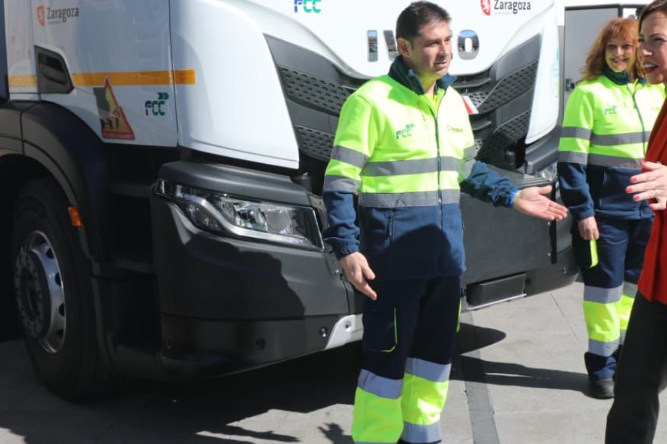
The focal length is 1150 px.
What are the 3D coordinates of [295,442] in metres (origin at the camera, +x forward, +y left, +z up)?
(5.27, 0.17, -1.01)

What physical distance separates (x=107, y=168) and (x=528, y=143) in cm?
205

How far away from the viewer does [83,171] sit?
5.19 meters

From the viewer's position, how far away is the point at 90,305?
5392 millimetres

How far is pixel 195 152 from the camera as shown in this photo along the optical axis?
4735mm

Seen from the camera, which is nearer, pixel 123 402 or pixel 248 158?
pixel 248 158

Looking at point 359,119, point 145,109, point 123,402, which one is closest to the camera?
point 359,119

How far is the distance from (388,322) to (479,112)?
149cm

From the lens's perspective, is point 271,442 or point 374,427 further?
point 271,442

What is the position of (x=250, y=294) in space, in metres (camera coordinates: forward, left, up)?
(4.65, 0.33, -0.29)

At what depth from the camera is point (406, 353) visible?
4350 mm

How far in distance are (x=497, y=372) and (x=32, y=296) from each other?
248cm

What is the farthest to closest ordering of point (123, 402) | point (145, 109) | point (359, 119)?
point (123, 402) → point (145, 109) → point (359, 119)

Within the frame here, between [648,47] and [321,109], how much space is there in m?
1.63

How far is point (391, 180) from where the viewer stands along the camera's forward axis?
4.28 meters

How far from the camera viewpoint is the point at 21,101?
19.0 ft

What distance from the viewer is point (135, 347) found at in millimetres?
5110

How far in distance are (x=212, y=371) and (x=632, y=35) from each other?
261 centimetres

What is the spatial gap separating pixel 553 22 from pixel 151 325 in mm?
2510

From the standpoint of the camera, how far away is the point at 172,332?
15.9 ft

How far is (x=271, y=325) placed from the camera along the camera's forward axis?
472cm

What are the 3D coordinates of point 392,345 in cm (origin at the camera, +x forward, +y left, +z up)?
(426, -22, -46)
